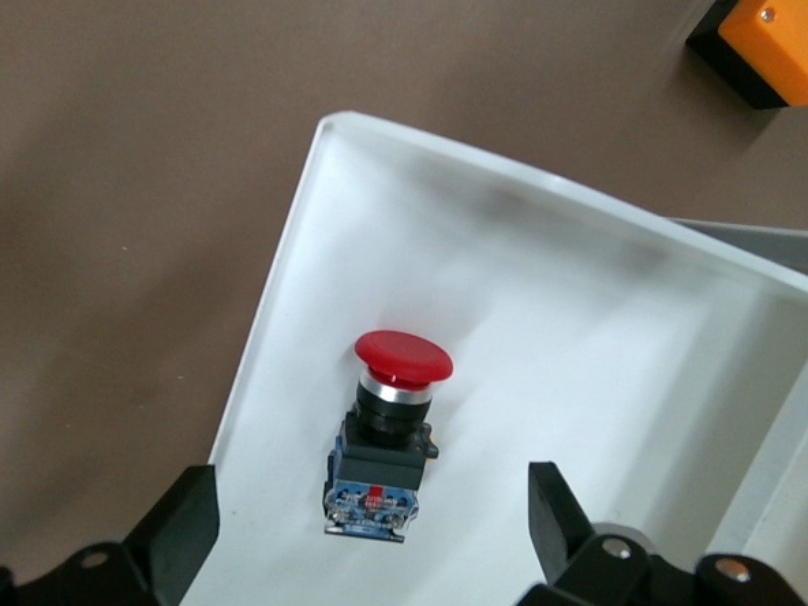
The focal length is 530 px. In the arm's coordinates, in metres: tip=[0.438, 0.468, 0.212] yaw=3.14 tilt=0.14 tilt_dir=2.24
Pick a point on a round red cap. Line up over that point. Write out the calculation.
Round red cap: pixel (406, 361)
Going straight down, the gripper lands at: (368, 410)
Gap right in the image ≈ 0.015 m
Gap up in the image ≈ 0.019 m
Image right, in the arm's axes = (cos(yaw), sin(yaw)) = (cos(3.14), sin(3.14)) = (-1.000, 0.002)
Image up, in the arm's axes = (-sin(yaw), cos(yaw)) = (-0.002, -1.000)
Move = gap right · image right + gap up · image up = 0.015 · (-1.000, 0.002) + 0.019 · (-0.002, -1.000) = (-0.015, -0.019) m
New position = tip + move = (0.438, 0.468) + (-0.015, -0.019) = (0.423, 0.449) m
Distance to move = √((-0.015)² + (-0.019)²) = 0.024 m
Lined up before moving (within 0.02 m)? 0.024 ≥ 0.02, so no
